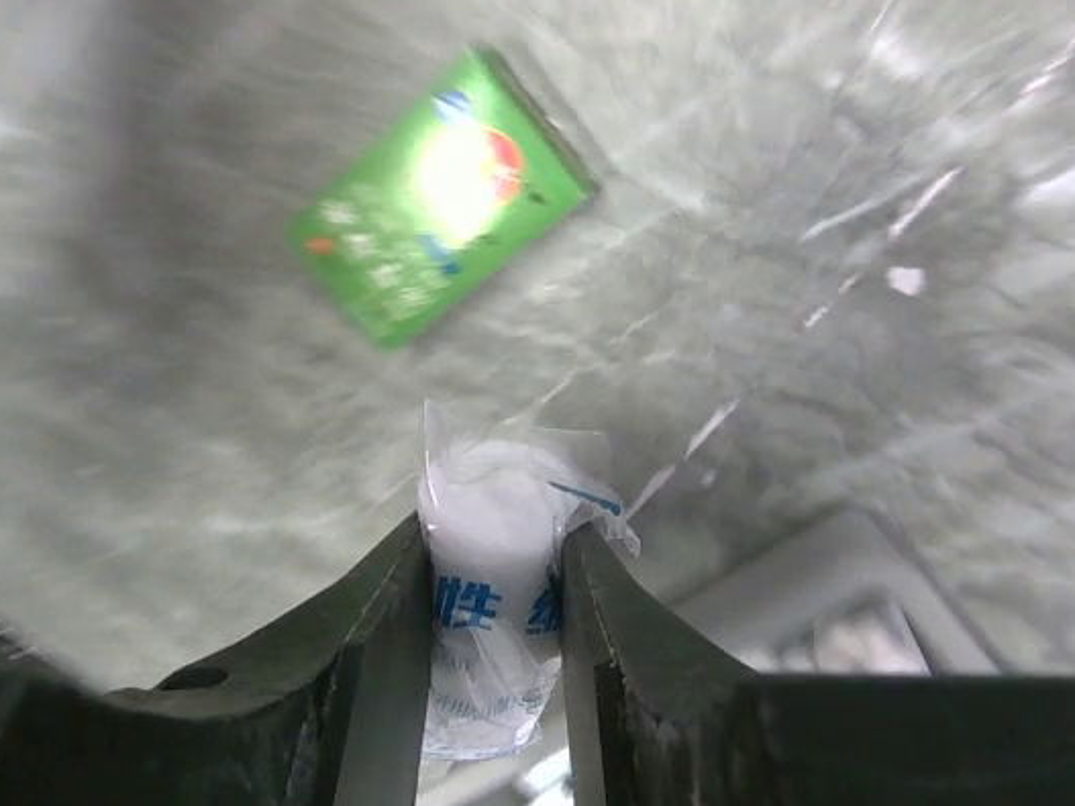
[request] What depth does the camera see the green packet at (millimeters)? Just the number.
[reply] 157
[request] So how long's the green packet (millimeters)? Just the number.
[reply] 58
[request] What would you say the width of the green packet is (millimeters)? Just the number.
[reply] 34
